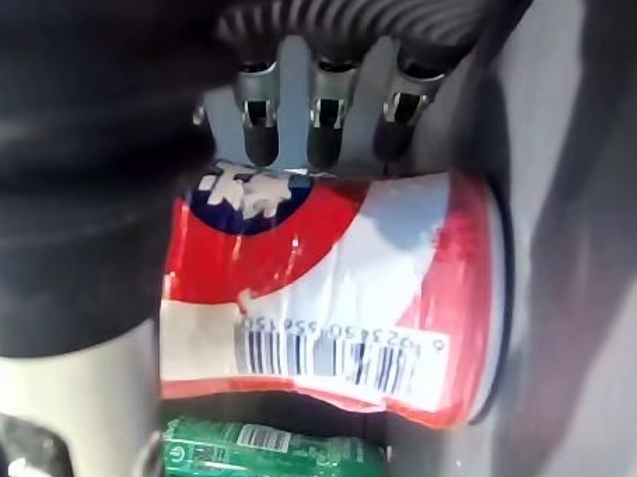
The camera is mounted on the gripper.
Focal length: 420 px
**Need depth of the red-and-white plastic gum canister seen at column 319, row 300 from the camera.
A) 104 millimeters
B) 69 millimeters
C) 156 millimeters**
A)

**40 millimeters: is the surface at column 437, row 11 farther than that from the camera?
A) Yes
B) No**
A)

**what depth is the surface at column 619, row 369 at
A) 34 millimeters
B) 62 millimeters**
B)

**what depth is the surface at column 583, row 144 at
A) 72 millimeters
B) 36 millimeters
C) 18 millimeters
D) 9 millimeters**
A)

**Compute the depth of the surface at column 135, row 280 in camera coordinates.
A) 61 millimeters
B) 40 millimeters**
A)

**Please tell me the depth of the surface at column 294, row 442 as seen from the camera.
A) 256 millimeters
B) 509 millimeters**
A)

